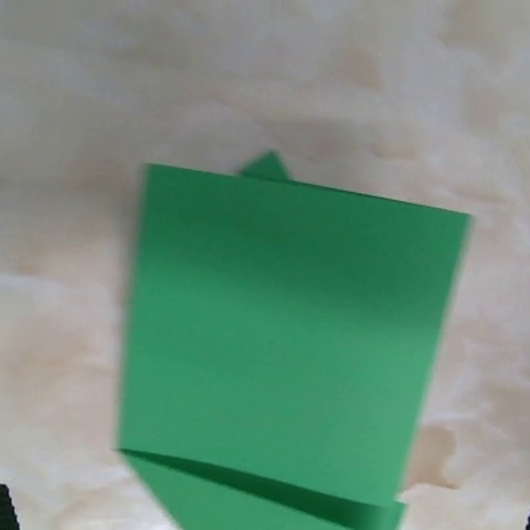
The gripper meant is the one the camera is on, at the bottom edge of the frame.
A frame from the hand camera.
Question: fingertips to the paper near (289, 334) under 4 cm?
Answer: Nope

